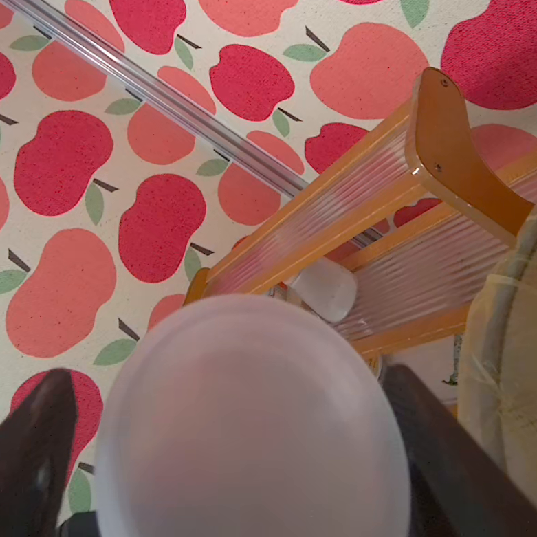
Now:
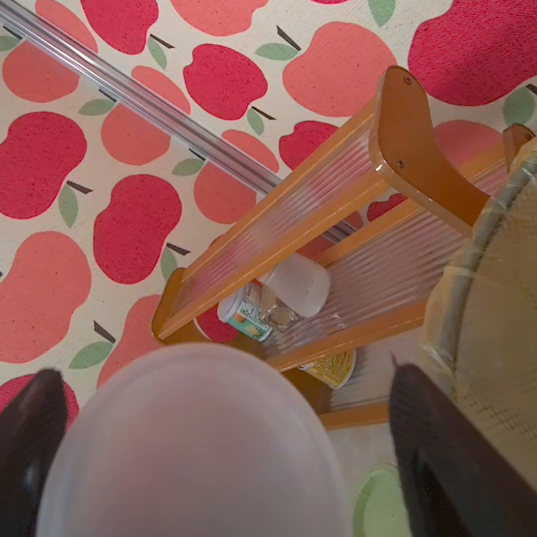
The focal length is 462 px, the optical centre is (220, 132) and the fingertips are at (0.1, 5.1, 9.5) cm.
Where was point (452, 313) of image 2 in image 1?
[495, 322]
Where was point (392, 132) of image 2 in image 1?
[429, 135]
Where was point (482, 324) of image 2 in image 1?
[527, 335]
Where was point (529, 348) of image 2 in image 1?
out of view
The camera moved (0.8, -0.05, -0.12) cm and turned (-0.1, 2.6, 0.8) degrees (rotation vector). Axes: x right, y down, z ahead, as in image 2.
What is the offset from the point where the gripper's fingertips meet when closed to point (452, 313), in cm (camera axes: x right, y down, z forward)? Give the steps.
Match in image 1: (495, 322)
Lens distortion: small
Corrected for the turn = (495, 322) rotated by (0.1, -2.6, -0.8) degrees = (470, 313)
Shift in x = 470 - 452 = 18 px
Pixels from centre = 470 - 220 = 250 px
Depth = (focal length × move right - pixels from centre × move ahead) / shift = (462 × 0.8 - 250 × (-0.12)) / 18 = (369.6 - (-30)) / 18 = 399.6 / 18 = 22.2 cm
Right of the camera ≈ 11.1 cm
Down from the camera ≈ 8.1 cm
Offset = (right, down, depth) - fingertips = (11.1, 8.1, 22.2) - (0.1, 5.1, 9.5) = (11.0, 3.0, 12.7) cm
Is that point where the fingertips would close? no
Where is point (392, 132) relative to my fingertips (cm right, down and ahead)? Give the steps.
Match in image 1: (429, 135)
Lens distortion: small, but non-square pixels can throw off triangulation
Depth by eye ≈ 32.8 cm
Right of the camera = (x - centre x) × depth / focal length = (392 - 220) × 32.8 / 462 = 12.2 cm
Down from the camera = (y - centre y) × depth / focal length = (132 - 132) × 32.8 / 462 = 0.0 cm
Offset = (right, down, depth) - fingertips = (12.2, 0.0, 32.8) - (0.1, 5.1, 9.5) = (12.1, -5.1, 23.3) cm
Is that point where the fingertips would close? no
